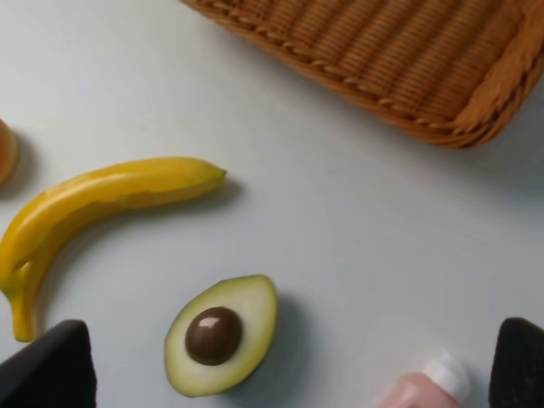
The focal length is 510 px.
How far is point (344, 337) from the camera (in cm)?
35.0
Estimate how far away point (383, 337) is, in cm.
34.7
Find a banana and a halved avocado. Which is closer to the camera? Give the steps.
Banana: pixel (103, 200), depth ~ 35.7 cm
Halved avocado: pixel (223, 336), depth ~ 32.0 cm
Comparison: 32.0 < 35.7
Answer: halved avocado
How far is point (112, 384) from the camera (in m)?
0.36
